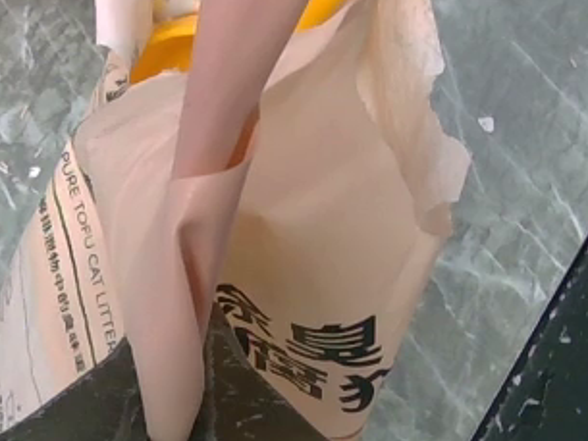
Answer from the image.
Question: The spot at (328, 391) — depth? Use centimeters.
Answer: I'd say 17.0cm.

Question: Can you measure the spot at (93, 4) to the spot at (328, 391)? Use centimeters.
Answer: My estimate is 33.8cm.

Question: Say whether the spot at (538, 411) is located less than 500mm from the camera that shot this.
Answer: yes

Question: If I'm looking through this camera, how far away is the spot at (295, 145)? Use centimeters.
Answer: 13.6cm or so.

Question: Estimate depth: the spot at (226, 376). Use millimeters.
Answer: Roughly 102mm.

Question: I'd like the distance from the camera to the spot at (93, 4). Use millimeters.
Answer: 436mm.

